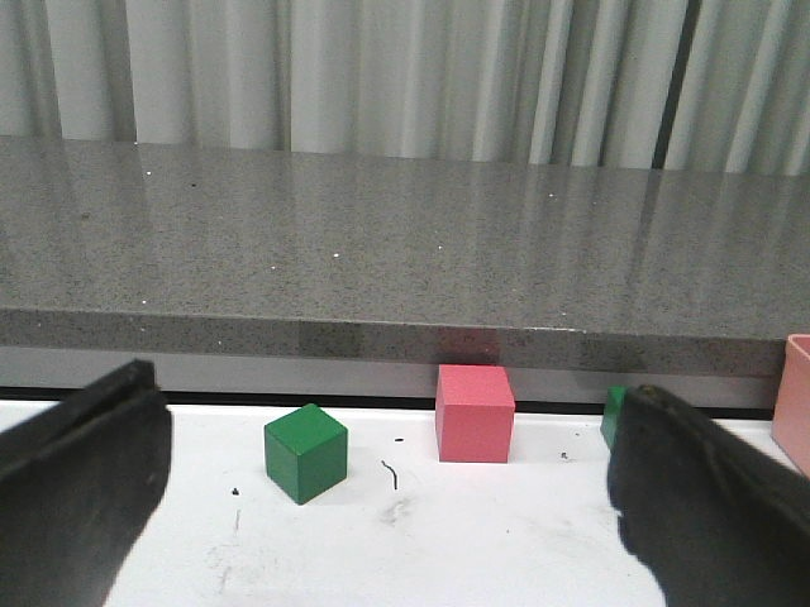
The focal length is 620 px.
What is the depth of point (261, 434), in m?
0.554
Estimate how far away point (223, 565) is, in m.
0.429
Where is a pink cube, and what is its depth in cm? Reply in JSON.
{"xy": [473, 395], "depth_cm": 52.1}
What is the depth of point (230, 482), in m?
0.500
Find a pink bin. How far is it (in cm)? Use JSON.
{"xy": [791, 416], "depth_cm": 55.0}
